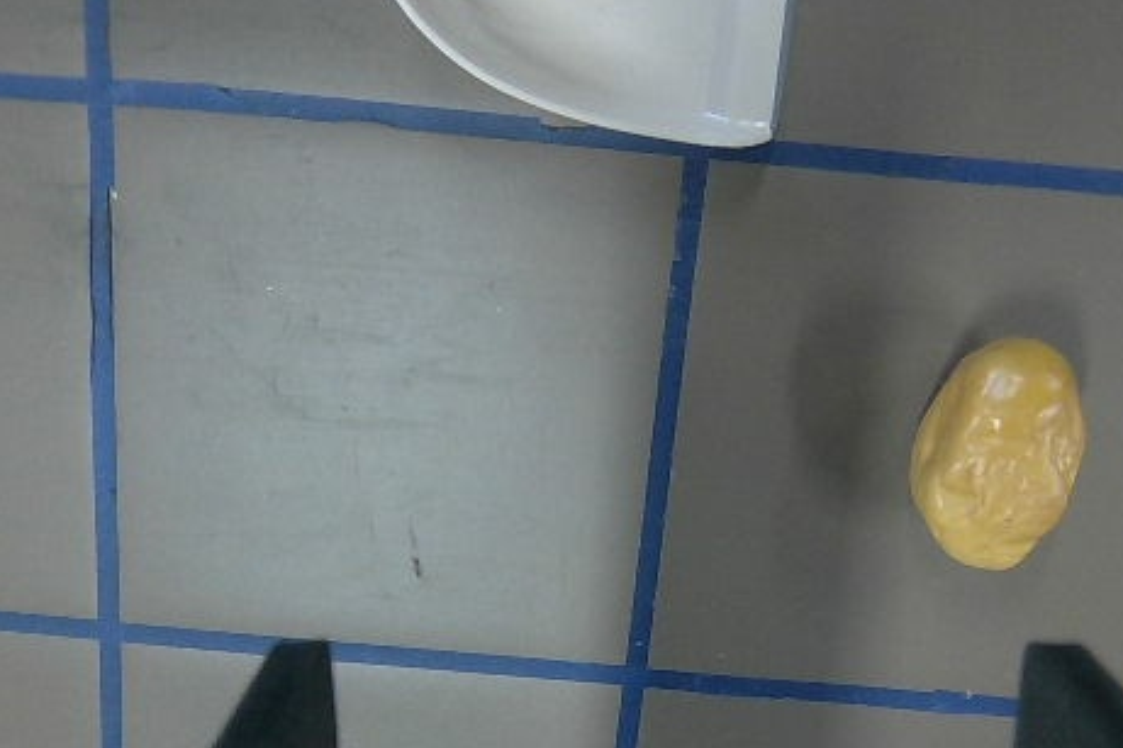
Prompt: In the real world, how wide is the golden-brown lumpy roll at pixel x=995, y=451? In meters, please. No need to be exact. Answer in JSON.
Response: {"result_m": 0.06}

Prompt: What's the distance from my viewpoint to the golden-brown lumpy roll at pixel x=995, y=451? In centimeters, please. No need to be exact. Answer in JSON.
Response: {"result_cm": 44}

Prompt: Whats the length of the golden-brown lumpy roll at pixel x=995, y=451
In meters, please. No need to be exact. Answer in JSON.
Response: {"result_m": 0.09}

